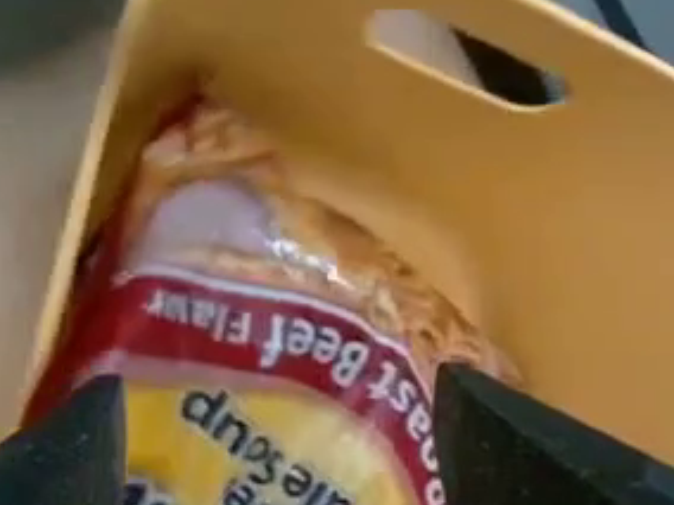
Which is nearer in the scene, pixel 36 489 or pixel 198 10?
pixel 36 489

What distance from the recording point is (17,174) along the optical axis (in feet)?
0.558

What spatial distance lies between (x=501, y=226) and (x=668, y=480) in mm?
148

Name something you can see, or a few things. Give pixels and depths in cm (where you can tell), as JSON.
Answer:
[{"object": "red packet", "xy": [276, 380]}, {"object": "orange bin", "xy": [632, 122], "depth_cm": 18.6}]

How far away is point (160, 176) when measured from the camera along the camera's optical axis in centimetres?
14.9

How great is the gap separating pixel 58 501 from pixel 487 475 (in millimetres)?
48

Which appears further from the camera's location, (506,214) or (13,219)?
(506,214)

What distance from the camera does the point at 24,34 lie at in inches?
6.66

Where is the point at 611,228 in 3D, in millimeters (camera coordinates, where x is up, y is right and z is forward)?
(6, 66, 204)

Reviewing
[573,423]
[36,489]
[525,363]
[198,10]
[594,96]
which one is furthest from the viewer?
[525,363]

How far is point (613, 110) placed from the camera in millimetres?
185

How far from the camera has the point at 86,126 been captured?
0.180 meters

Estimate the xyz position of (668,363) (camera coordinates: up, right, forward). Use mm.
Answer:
(-27, 77, 197)

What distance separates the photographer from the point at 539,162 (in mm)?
204

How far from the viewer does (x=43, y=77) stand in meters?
0.177

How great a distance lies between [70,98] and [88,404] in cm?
11.2

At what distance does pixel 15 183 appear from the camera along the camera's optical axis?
170 millimetres

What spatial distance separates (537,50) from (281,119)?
6.2cm
